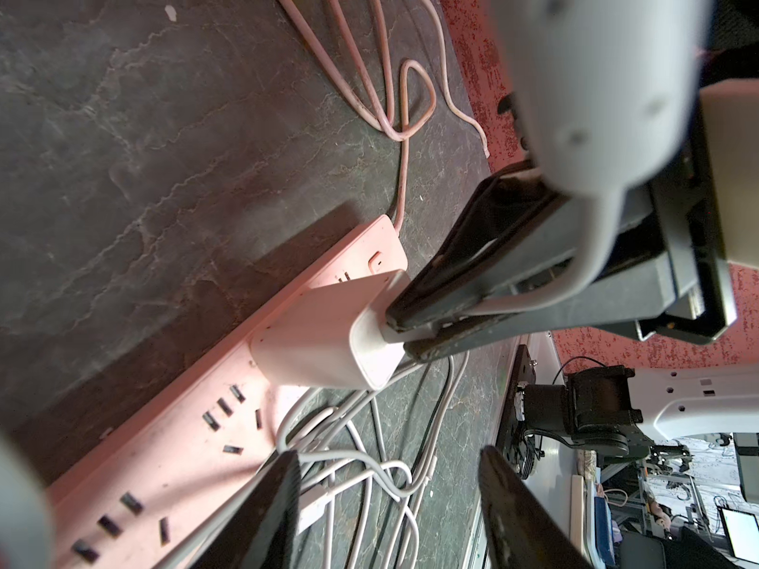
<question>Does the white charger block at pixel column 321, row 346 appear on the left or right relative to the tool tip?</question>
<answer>left</answer>
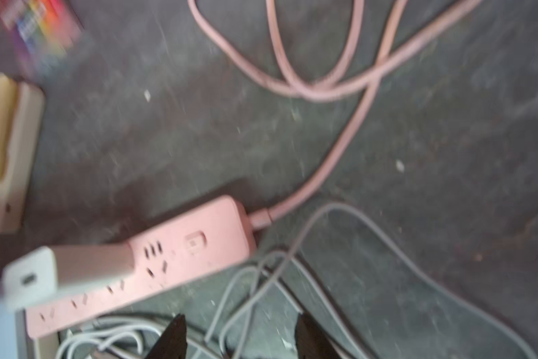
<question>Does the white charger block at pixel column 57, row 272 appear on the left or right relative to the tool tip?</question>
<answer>left</answer>
